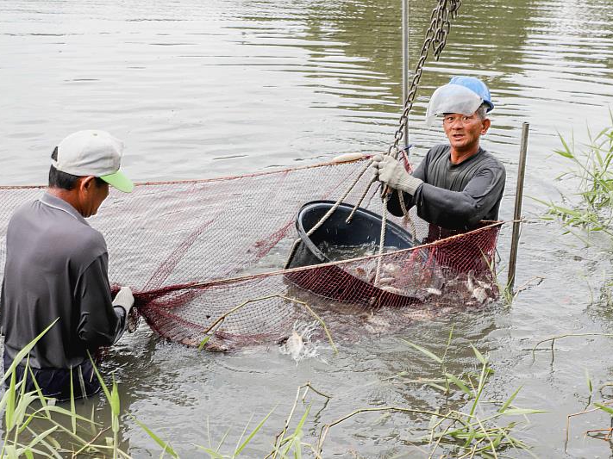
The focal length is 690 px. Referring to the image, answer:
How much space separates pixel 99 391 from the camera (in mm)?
3457

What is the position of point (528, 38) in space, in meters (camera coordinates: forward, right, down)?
(14.41, 4.64, -3.99)

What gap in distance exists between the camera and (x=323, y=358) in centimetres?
394

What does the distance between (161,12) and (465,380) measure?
14390 mm

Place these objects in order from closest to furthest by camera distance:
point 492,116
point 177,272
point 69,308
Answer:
point 69,308 → point 177,272 → point 492,116

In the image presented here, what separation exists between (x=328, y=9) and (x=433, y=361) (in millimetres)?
14639

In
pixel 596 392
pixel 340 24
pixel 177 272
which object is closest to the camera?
pixel 596 392

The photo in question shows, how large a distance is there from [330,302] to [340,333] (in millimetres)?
197

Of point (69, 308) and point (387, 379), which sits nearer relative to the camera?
point (69, 308)

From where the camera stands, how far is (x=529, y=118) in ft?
30.1

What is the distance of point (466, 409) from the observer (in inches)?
139

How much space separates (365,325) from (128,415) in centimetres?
148

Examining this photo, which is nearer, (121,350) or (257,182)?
(121,350)

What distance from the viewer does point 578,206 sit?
6636 mm

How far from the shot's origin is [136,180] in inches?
266

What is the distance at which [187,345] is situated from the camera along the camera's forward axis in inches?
155

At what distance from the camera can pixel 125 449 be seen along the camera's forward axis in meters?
3.19

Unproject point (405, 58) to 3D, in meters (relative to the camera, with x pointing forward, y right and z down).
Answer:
(5.50, 0.79, -1.36)

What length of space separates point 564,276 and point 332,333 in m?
2.13

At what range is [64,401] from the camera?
3.32 metres

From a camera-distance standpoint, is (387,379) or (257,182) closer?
(387,379)

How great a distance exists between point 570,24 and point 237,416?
15.3 metres

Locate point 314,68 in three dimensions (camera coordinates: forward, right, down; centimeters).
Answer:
(1157, 13, -271)
